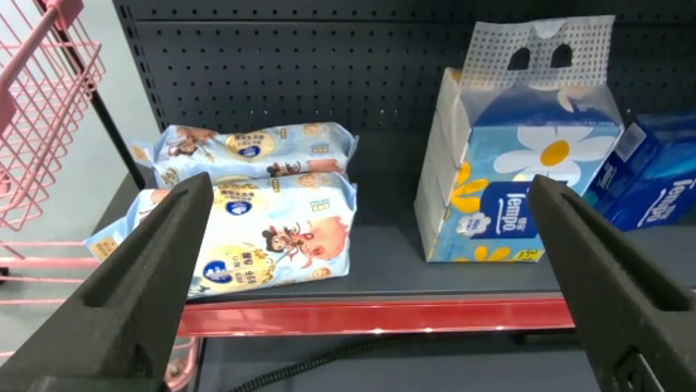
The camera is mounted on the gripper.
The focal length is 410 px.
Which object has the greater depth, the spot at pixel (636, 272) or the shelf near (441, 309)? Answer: the shelf near (441, 309)
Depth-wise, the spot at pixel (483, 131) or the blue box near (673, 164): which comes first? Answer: the spot at pixel (483, 131)
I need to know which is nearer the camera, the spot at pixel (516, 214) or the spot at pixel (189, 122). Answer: the spot at pixel (516, 214)
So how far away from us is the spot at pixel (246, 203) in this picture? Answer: 0.394 m
